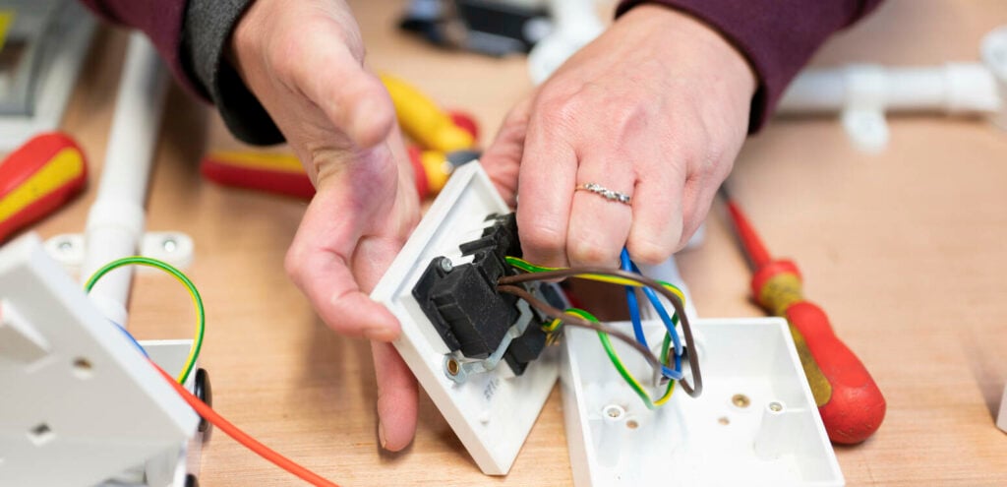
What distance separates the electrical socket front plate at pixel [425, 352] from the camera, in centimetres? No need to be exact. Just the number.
48
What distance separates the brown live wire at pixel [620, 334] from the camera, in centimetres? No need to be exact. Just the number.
47
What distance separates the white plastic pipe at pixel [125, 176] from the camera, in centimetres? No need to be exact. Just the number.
60
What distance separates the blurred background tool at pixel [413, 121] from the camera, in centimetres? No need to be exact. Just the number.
64
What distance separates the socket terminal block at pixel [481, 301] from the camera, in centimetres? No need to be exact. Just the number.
48
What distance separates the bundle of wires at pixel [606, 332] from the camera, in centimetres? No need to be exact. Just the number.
48
